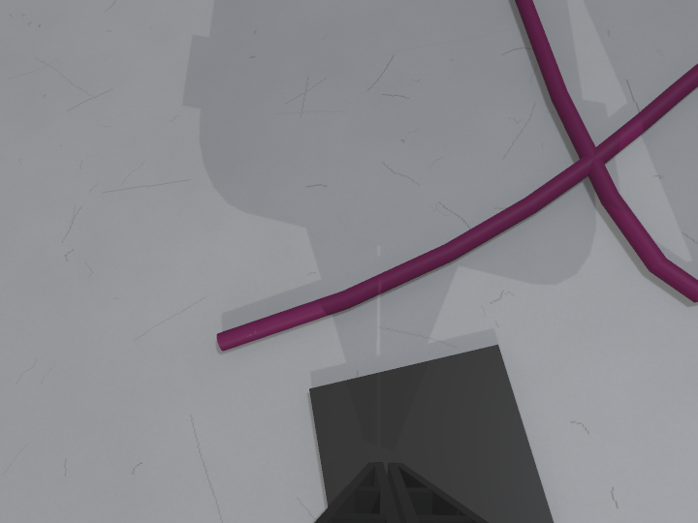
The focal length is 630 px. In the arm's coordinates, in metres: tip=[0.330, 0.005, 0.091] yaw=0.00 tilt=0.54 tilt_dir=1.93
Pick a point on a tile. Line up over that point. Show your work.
Tile: pixel (435, 433)
Going straight down, the gripper lands at: (393, 507)
Gap right in the image ≈ 0.010 m
Gap up in the image ≈ 0.016 m
Image right, in the arm's axes = (cos(yaw), sin(yaw)) = (cos(0.00), sin(0.00)) = (1.000, 0.000)
Image up, in the arm's axes = (-sin(yaw), cos(yaw)) = (0.000, 1.000)
Move = gap right · image right + gap up · image up = 0.010 · (1.000, 0.000) + 0.016 · (0.000, 1.000) = (0.010, 0.016) m
Goal = tip + move = (0.330, 0.005) + (0.010, 0.016) = (0.340, 0.021) m
Distance to move = √(0.010² + 0.016²) = 0.019 m
Lined up already (within 0.02 m)? 0.019 < 0.02, so yes
